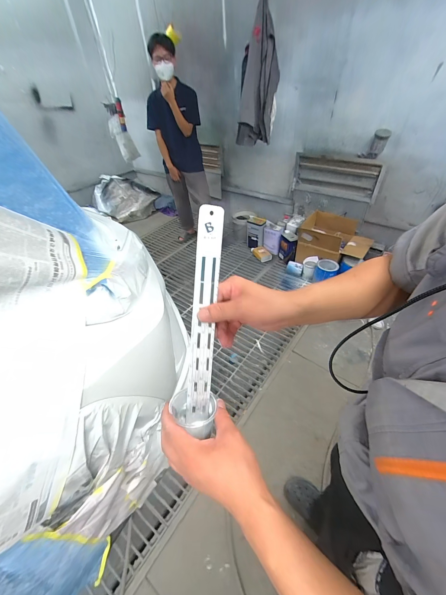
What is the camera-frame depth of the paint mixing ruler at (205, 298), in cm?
34.1
